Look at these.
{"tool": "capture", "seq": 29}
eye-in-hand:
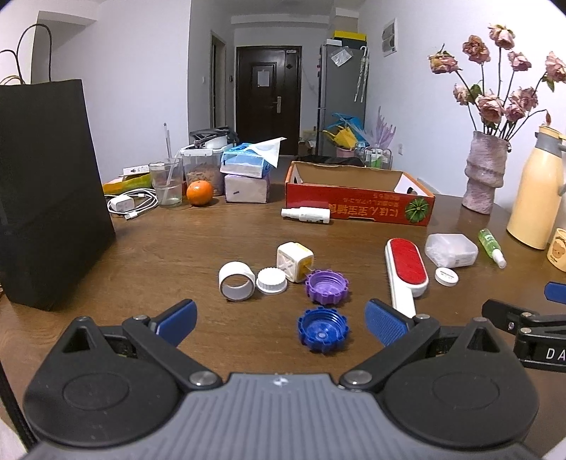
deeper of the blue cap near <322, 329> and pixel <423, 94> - pixel <423, 94>
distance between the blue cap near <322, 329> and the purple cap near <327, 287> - 0.07 m
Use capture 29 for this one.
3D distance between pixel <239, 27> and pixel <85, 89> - 2.90 m
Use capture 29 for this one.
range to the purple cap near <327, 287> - 0.33 m
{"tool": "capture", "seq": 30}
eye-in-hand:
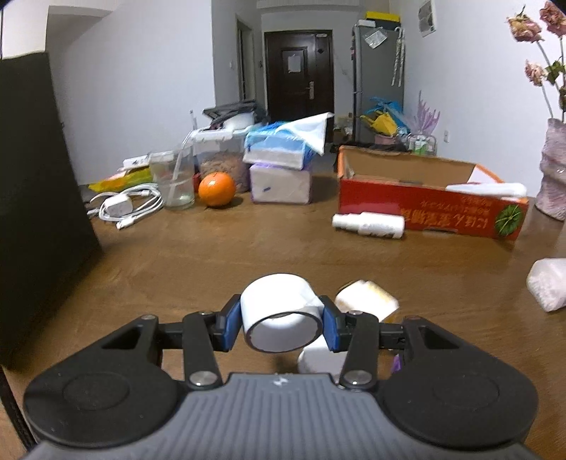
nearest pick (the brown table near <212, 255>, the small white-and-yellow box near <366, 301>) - the small white-and-yellow box
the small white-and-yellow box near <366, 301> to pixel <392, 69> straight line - 3.06 m
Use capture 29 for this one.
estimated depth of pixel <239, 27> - 3.61 m
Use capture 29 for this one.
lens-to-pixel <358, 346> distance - 0.26 m
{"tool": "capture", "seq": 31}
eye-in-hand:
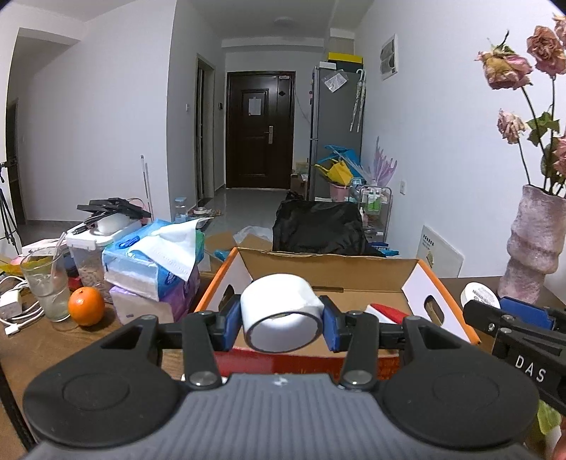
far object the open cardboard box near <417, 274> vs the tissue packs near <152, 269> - the open cardboard box
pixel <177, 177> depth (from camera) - 2.69 m
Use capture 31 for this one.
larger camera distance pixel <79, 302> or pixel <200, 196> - pixel <200, 196>
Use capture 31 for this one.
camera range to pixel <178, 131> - 2.54 m
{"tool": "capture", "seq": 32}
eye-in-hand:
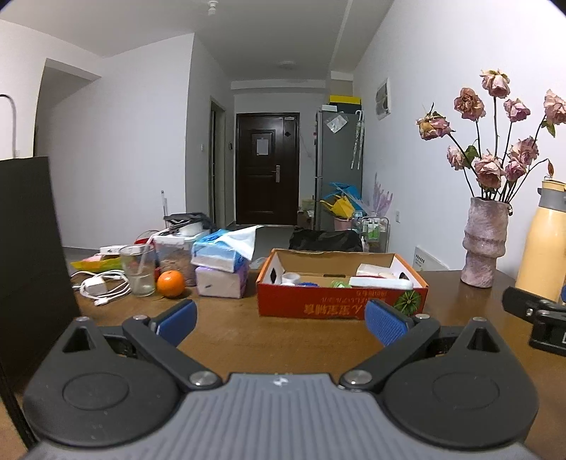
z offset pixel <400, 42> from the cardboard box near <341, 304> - 1.03 m
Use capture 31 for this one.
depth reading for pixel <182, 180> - 2.83 m
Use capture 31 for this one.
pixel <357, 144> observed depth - 2.71 m
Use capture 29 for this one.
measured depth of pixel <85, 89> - 2.23 m
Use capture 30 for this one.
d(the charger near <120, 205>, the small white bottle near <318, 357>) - 0.44 m
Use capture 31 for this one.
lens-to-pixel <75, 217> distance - 2.55 m
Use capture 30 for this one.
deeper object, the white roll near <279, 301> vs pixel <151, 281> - pixel <151, 281>
